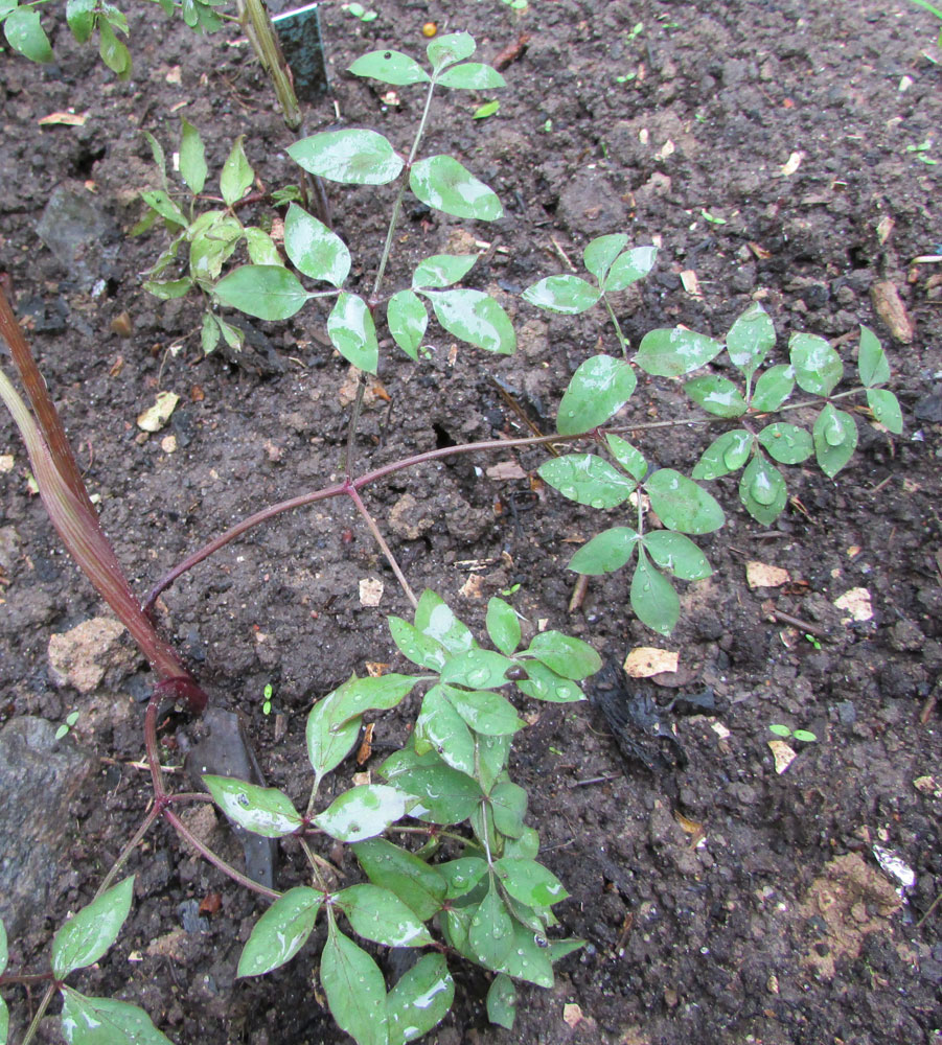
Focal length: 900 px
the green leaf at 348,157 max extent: 0.05 m
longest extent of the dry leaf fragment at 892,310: 0.04 m
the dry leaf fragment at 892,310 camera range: 0.49 m
